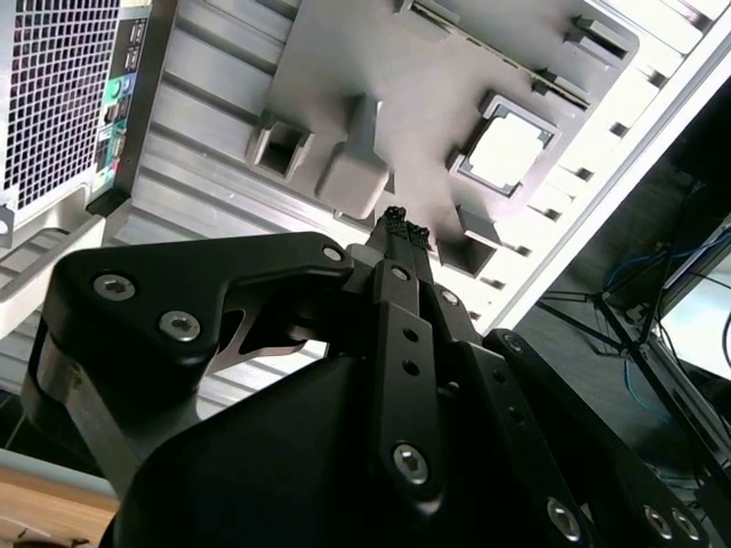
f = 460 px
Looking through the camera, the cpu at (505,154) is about 331 mm away.
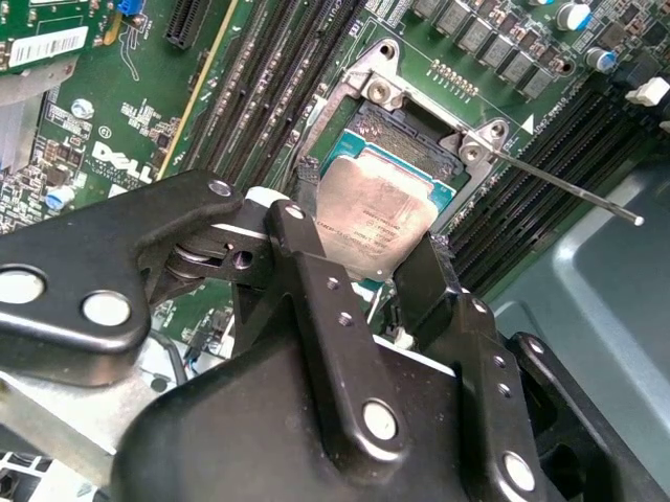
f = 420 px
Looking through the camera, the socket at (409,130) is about 168 mm away.
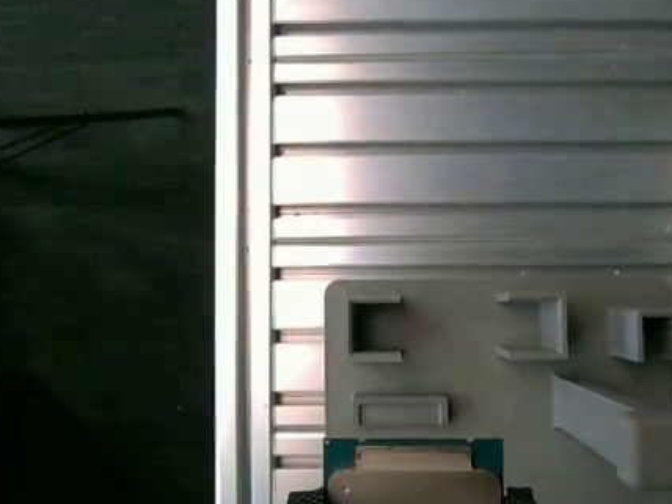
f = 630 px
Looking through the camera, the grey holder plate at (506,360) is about 380 mm away.
